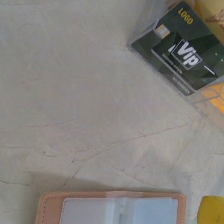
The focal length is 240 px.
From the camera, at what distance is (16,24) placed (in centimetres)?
16.5

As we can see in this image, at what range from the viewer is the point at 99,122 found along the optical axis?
20.0cm

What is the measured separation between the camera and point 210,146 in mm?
285

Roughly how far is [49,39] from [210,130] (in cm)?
20.6

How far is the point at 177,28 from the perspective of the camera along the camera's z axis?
0.209 m

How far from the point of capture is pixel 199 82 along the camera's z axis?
0.248 meters

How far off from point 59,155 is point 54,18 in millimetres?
106

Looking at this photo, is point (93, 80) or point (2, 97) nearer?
point (2, 97)

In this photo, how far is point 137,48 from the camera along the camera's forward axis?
22.6cm

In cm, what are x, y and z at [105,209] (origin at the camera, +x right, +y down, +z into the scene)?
(-0.5, 7.8, 18.9)

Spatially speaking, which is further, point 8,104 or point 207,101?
point 207,101

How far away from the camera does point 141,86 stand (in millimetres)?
230

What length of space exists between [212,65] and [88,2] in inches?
4.93

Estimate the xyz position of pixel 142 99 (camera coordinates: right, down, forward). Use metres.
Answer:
(0.028, -0.012, 0.230)

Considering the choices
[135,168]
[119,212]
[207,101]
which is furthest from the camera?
[207,101]

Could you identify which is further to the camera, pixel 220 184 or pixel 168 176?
pixel 220 184

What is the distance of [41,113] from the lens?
171 mm

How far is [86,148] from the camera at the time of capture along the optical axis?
0.192 metres

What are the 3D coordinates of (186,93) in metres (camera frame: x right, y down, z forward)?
(0.077, -0.019, 0.262)

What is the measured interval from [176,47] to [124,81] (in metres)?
0.054

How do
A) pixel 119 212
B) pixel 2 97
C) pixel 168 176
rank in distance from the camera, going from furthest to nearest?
pixel 168 176
pixel 119 212
pixel 2 97

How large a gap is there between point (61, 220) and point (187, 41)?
18.0cm

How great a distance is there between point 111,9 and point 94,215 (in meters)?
0.176
